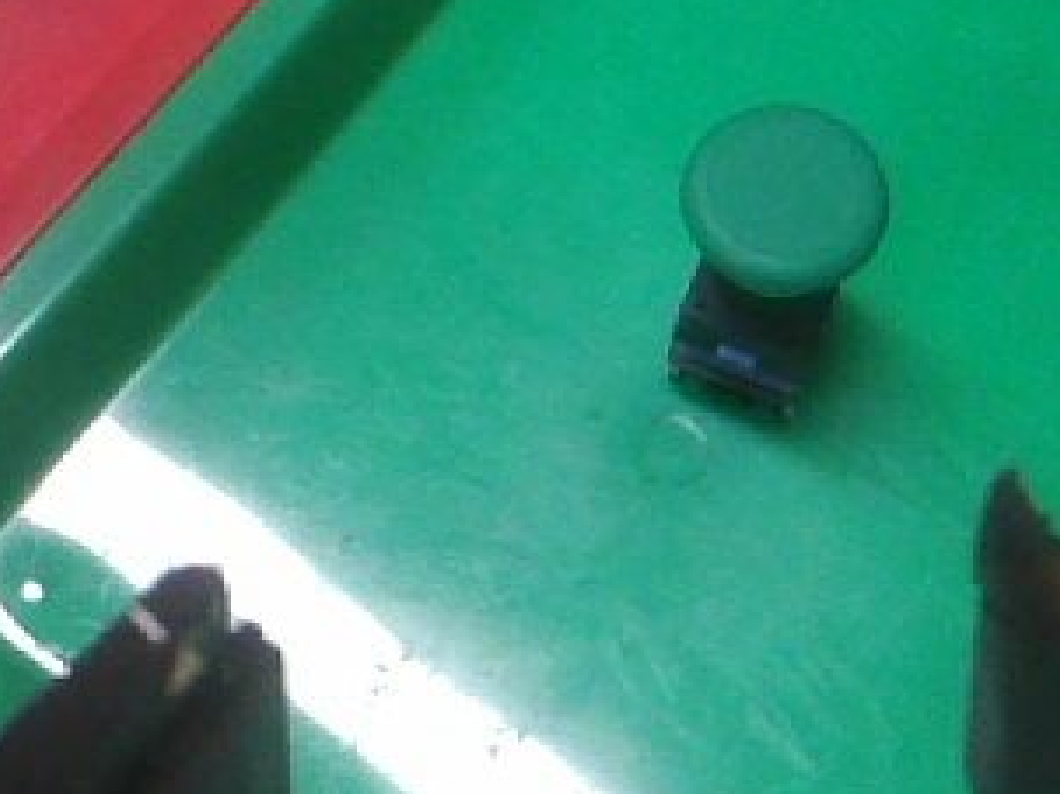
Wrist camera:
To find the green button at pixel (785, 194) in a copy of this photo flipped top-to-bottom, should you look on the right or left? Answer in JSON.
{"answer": "right"}
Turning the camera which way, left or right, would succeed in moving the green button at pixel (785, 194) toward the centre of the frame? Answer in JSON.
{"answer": "right"}
